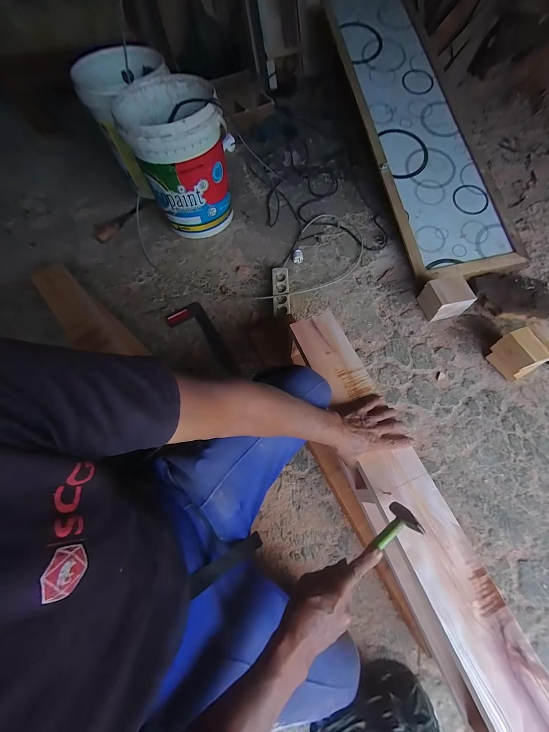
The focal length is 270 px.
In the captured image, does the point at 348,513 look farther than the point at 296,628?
Yes

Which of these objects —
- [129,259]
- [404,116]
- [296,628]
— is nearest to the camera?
[296,628]

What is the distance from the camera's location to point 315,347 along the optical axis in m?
0.616

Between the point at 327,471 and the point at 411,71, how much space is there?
165.5cm

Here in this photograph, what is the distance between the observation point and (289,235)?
3.410 ft

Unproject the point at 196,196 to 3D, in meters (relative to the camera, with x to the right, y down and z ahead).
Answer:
(-0.256, -0.556, 0.881)

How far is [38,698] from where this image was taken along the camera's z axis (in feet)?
0.502

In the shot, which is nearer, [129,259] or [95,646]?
[95,646]

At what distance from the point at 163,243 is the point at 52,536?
1063 mm

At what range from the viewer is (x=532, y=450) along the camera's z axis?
0.710 metres

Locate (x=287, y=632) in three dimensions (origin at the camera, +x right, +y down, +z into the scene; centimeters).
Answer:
(1.7, 34.8, 35.0)

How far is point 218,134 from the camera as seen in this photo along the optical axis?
808 millimetres

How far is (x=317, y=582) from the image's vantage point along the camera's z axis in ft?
1.265

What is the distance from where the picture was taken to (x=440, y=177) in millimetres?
1030

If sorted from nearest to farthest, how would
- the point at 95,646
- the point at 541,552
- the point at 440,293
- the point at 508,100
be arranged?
1. the point at 95,646
2. the point at 541,552
3. the point at 440,293
4. the point at 508,100

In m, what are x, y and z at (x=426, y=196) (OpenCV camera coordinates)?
(0.580, -0.645, 1.019)

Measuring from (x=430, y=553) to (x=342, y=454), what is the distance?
20.8 cm

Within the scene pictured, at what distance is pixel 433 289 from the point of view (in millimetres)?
837

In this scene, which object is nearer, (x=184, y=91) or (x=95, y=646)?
(x=95, y=646)

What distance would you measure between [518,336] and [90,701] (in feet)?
3.359

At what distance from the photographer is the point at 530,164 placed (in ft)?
3.859

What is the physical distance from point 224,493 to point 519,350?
0.859 m

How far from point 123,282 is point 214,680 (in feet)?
3.578
